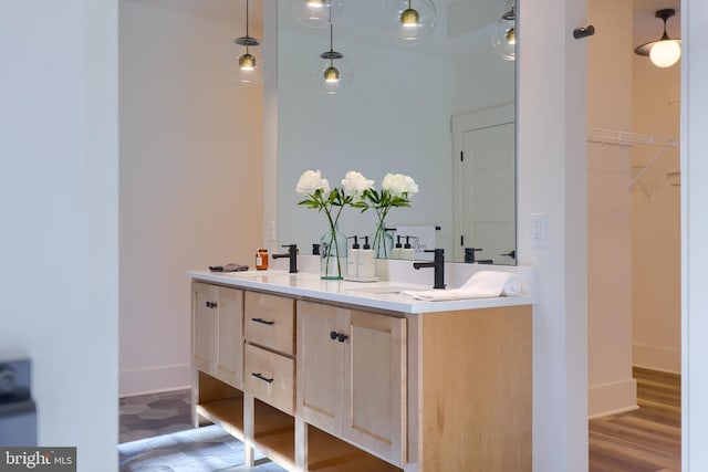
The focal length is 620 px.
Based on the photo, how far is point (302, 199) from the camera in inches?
143

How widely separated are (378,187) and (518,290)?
1064 millimetres

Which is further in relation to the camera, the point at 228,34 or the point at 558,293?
the point at 228,34

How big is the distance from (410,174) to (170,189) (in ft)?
6.67

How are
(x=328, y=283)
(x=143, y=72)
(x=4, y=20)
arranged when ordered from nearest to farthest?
(x=4, y=20)
(x=328, y=283)
(x=143, y=72)

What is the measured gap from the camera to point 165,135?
13.8 ft

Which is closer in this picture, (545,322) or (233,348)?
(545,322)

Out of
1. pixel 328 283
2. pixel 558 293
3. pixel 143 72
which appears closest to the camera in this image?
pixel 558 293

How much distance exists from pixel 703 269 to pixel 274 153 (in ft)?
9.34

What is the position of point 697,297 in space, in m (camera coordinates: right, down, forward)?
(0.67, 0.12, 1.22)

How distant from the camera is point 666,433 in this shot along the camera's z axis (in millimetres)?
3266

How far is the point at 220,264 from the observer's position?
14.5 ft

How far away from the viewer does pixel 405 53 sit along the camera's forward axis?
2.95m

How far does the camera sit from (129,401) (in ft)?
12.8

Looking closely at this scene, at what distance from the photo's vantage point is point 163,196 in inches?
165

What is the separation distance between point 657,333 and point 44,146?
5.16 m

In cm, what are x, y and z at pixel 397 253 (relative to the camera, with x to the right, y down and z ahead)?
(20, 8, 287)

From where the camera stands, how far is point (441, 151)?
2.73m

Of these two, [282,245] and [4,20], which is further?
[282,245]

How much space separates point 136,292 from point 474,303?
9.05ft

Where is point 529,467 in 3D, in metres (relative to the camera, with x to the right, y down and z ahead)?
(0.62, 0.82, 2.22)

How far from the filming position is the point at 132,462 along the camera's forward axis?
9.33ft

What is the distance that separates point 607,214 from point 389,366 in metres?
2.24
